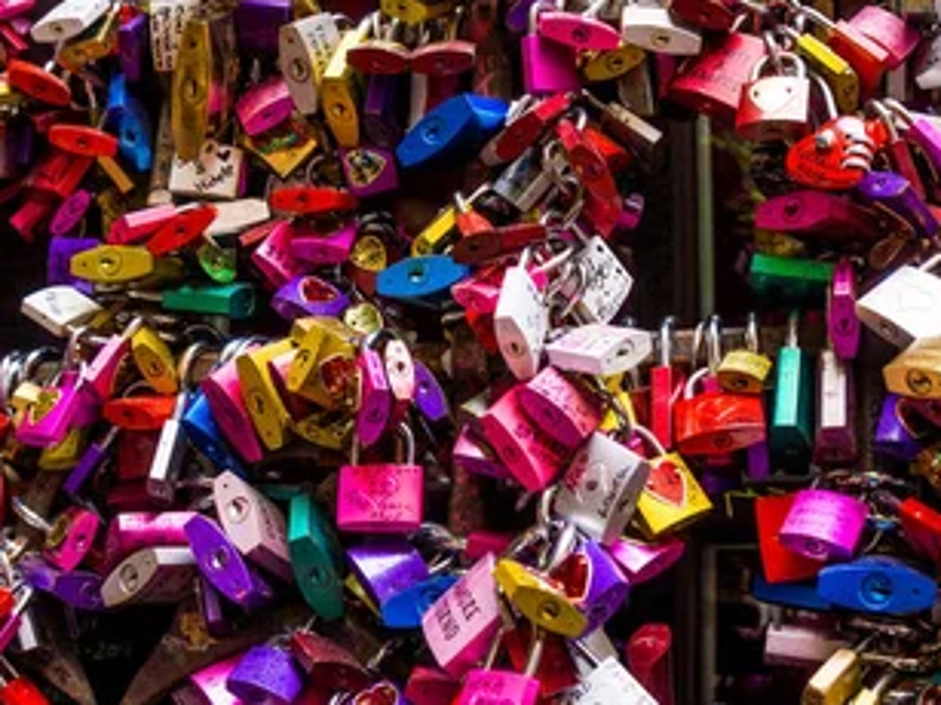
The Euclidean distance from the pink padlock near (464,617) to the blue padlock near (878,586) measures six inches.
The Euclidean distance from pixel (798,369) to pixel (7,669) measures fourteen inches.
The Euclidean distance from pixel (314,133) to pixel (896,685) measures fourteen inches.
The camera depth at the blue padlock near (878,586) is thirty inches.
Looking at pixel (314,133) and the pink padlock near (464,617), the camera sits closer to the pink padlock near (464,617).
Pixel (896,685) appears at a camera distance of thirty-one inches.
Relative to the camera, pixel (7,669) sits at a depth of thirty-six inches.
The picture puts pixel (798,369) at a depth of thirty-two inches.
